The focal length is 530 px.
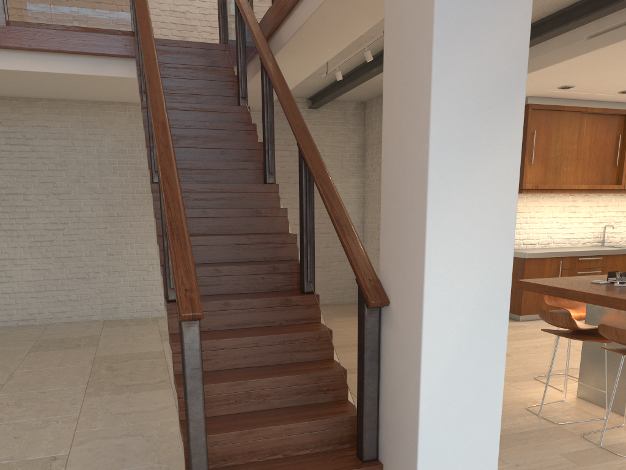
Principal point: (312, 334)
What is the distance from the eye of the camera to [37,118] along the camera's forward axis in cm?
668

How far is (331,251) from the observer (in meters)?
3.15

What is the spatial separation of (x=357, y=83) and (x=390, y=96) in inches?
166

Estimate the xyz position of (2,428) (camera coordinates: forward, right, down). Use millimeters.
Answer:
(3747, -2185, 657)

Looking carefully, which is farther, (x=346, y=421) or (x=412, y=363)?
(x=346, y=421)

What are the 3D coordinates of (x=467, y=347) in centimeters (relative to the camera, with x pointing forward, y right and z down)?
(240, 70, 6)

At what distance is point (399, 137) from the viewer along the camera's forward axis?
237 cm

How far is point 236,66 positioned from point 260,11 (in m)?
0.80

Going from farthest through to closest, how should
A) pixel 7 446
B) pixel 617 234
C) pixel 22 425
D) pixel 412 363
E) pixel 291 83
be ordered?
pixel 617 234, pixel 291 83, pixel 22 425, pixel 7 446, pixel 412 363

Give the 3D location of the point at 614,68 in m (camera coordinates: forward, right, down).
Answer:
(5.30, 3.00, -2.64)

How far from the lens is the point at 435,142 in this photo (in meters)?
2.14

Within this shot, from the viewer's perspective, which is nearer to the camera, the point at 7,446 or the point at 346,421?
the point at 346,421

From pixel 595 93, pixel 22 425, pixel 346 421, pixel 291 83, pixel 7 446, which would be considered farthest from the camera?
pixel 595 93

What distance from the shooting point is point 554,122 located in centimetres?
676

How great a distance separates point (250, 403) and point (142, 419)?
4.05ft

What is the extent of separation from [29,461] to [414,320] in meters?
2.49

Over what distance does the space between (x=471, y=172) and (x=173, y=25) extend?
6.29 m

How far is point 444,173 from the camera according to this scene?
219 cm

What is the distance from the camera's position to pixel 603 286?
12.5ft

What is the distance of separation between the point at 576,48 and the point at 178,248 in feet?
14.5

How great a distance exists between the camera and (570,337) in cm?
363

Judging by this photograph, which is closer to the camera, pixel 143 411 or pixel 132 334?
pixel 143 411

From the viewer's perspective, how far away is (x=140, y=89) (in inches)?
196
